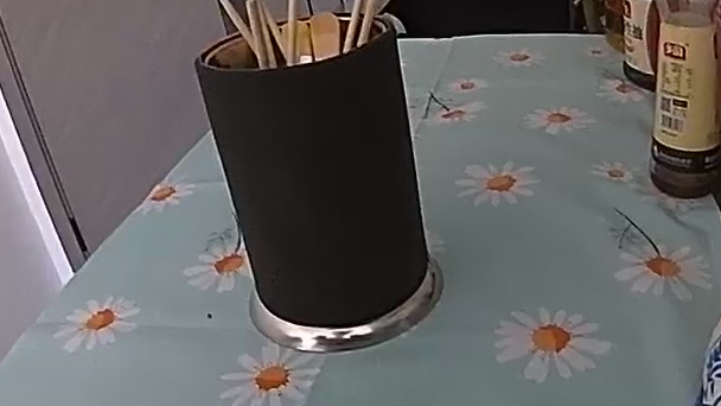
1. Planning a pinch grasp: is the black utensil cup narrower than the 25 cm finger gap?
yes
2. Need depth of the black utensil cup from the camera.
34.9 cm
